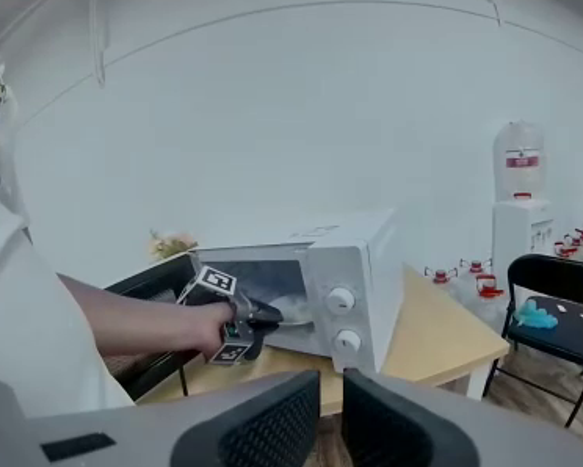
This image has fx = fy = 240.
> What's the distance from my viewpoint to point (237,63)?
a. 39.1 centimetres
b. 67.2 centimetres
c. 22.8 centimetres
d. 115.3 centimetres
d
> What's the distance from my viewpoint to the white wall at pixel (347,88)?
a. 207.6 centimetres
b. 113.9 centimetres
b
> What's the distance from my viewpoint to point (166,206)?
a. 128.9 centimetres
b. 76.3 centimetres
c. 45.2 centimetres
a
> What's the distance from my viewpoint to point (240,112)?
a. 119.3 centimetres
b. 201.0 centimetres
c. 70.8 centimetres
a
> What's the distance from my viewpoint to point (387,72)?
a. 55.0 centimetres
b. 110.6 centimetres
b
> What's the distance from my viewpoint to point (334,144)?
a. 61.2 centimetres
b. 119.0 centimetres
b
